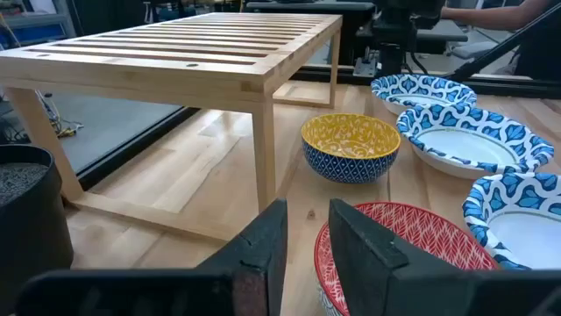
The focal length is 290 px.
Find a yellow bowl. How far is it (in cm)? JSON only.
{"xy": [351, 143], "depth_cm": 40.5}
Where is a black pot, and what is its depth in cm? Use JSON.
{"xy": [36, 245], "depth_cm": 21.4}
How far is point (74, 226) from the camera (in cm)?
30.0
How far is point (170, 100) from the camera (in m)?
0.202
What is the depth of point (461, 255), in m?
0.203
